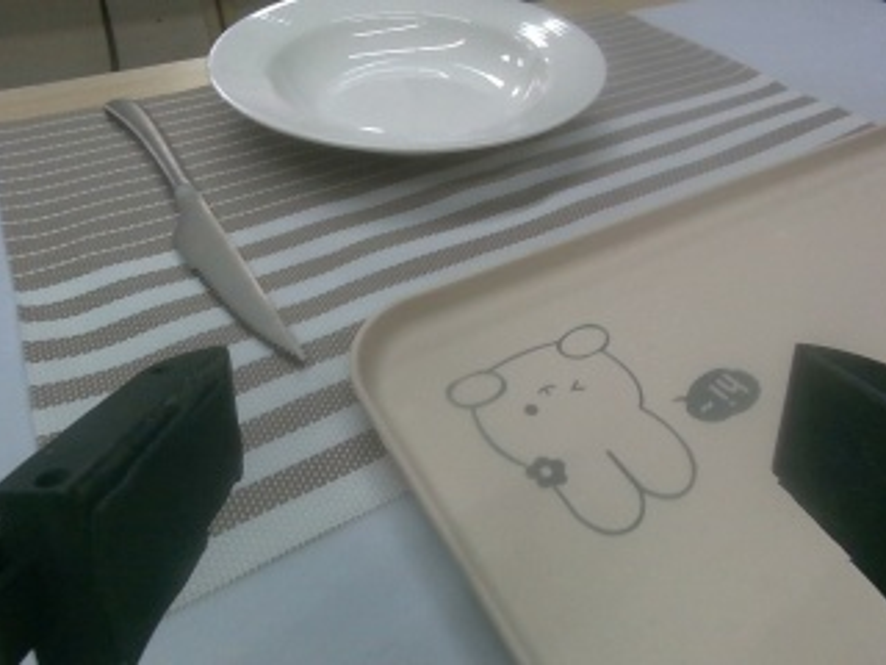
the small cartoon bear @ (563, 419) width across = 7 cm
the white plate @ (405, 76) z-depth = 36 cm
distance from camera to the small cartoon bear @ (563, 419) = 20 cm
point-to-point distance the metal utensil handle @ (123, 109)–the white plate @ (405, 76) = 16 cm
